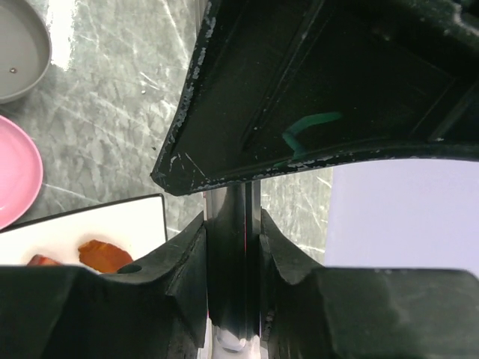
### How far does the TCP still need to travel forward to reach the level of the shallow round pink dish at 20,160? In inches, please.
3.9 inches

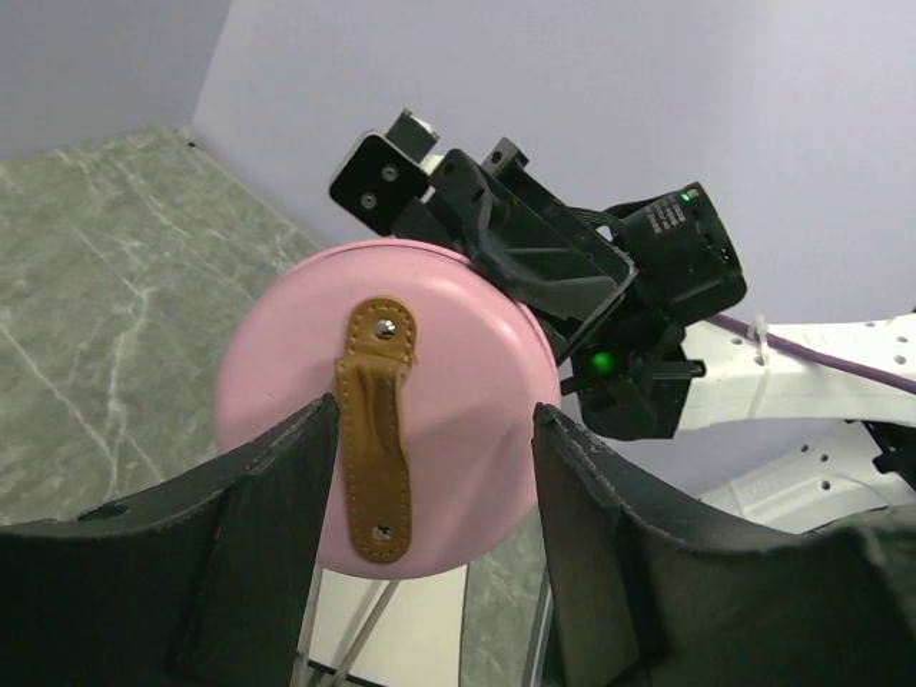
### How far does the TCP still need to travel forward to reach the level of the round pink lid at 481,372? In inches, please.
0.5 inches

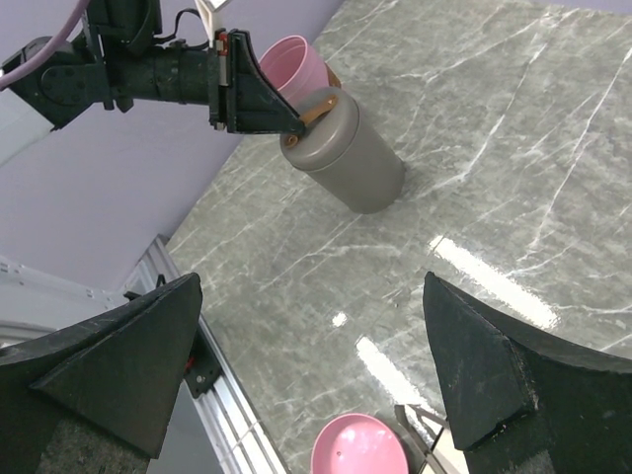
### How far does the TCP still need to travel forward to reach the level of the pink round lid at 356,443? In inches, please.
0.8 inches

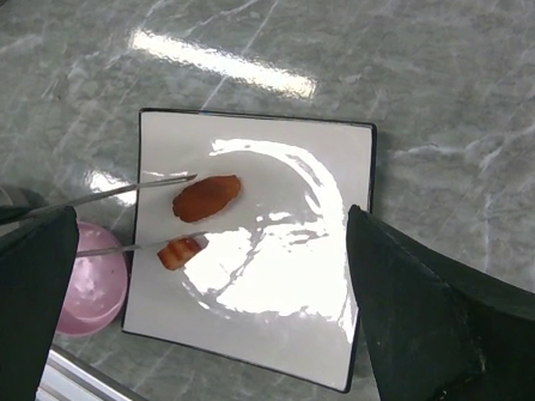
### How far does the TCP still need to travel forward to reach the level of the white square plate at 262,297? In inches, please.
3.5 inches

